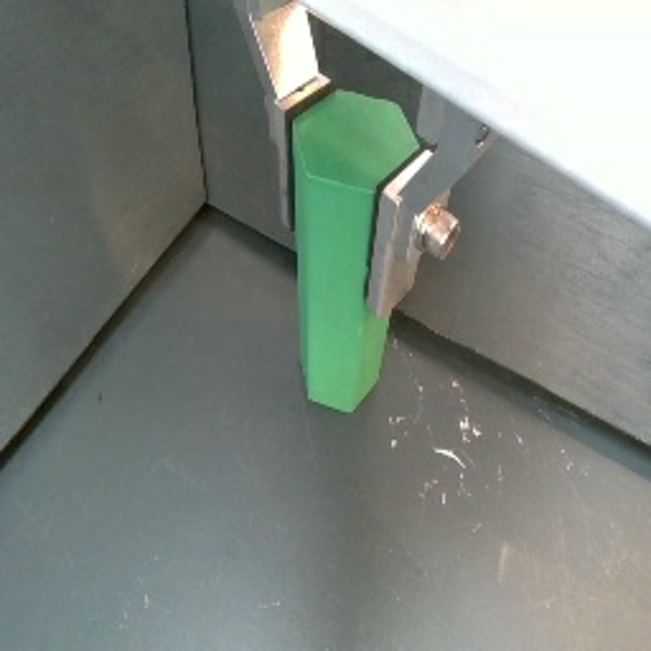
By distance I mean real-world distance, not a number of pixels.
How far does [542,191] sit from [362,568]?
0.148 meters

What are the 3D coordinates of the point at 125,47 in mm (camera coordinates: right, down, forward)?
(-108, -119, 222)

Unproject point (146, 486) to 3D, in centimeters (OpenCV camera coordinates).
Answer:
(-7.7, 5.3, 17.8)

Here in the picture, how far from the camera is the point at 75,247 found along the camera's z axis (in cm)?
20.2

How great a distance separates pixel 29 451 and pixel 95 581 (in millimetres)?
63

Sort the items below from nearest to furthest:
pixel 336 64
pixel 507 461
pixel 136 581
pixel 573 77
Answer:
pixel 573 77 < pixel 136 581 < pixel 507 461 < pixel 336 64

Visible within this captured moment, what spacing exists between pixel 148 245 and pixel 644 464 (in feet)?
0.859

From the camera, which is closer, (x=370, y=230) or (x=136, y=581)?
(x=370, y=230)

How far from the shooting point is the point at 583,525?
0.168 metres

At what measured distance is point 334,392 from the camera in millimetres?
190

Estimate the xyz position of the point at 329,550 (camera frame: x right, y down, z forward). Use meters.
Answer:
(0.005, 0.069, 0.165)

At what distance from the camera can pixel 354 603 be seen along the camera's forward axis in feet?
0.511

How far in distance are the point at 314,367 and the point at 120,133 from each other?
147 mm

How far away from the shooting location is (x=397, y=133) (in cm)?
13.5

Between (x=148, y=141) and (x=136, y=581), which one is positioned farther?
(x=148, y=141)

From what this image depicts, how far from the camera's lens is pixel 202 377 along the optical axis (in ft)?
0.668

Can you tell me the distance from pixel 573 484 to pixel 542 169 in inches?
4.23

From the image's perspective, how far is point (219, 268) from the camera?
0.779ft

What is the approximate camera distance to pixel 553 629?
0.151 m

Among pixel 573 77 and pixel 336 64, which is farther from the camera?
pixel 336 64

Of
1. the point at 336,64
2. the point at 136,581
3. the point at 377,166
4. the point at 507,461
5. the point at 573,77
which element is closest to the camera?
the point at 573,77

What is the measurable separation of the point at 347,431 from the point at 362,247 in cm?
7.9

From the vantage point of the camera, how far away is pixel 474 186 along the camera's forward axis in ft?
0.626
